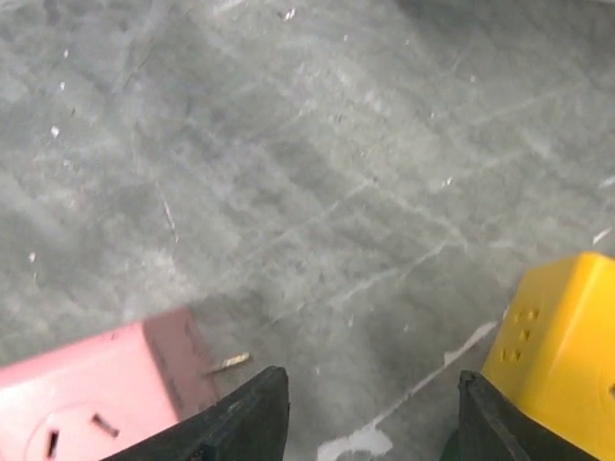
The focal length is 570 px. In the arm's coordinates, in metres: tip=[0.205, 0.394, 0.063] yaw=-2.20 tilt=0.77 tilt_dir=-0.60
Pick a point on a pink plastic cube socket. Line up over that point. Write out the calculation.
Pink plastic cube socket: at (51, 413)
Going straight down, the gripper lands at: (382, 348)
Offset right in the image ≈ -0.081 m
Offset up in the image ≈ -0.007 m
Image right, in the arm's axes = (cos(yaw), sin(yaw)) = (cos(-2.20), sin(-2.20)) = (-0.589, -0.808)
Image up, in the arm's axes = (-sin(yaw), cos(yaw)) = (0.808, -0.589)
Move = offset right * image right + offset up * image up = -0.081 * (-0.589, -0.808) + (-0.007) * (0.808, -0.589) = (0.042, 0.070) m
Target = tip + move = (0.205, 0.394) + (0.042, 0.070) = (0.247, 0.464) m
Length of the move = sqrt(0.042^2 + 0.070^2) = 0.082 m
Lined up before the move (within 0.02 m)? 0.082 >= 0.02, so no
